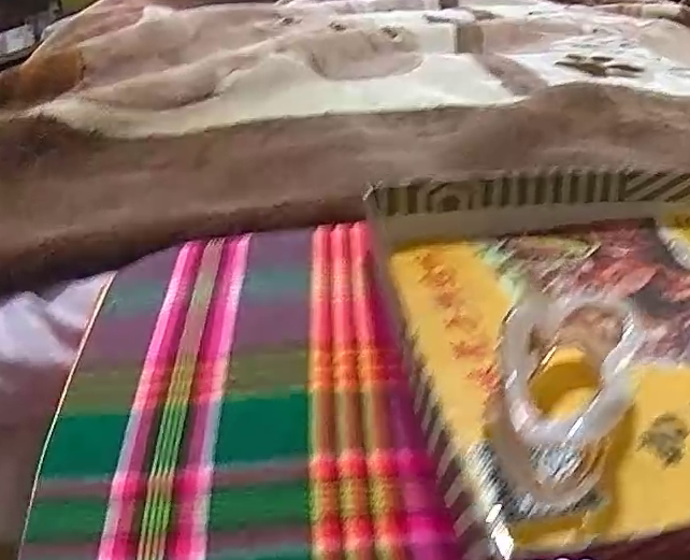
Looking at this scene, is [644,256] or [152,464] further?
[644,256]

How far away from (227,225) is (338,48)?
46.2 centimetres

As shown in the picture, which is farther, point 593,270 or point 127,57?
point 127,57

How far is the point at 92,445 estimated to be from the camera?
0.249m

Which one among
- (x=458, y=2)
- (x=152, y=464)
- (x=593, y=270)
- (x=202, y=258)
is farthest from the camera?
(x=458, y=2)

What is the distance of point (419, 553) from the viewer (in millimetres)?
193

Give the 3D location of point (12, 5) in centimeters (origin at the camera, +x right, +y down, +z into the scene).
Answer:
(-121.0, -103.1, 200.5)

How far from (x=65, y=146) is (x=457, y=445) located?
0.527 metres

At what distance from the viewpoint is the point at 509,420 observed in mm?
197

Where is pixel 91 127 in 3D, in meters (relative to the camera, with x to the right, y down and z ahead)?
(-0.250, -0.158, 0.606)

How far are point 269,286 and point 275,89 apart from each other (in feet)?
1.505

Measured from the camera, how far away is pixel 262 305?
0.319 m

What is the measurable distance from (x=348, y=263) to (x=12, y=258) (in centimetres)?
24.5

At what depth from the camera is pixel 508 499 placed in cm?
20.5

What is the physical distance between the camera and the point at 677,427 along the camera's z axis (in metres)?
0.223

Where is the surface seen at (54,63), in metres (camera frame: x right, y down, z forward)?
(-0.376, -0.290, 0.758)

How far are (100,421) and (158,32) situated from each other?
0.757 metres

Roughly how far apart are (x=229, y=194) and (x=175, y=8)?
46.59 inches

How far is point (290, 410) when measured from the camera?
25.5 centimetres

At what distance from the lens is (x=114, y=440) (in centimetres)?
25.0

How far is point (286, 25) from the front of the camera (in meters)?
1.030

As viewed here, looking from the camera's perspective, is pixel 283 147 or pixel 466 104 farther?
pixel 466 104

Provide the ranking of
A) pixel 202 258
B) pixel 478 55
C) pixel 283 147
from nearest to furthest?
pixel 202 258, pixel 283 147, pixel 478 55
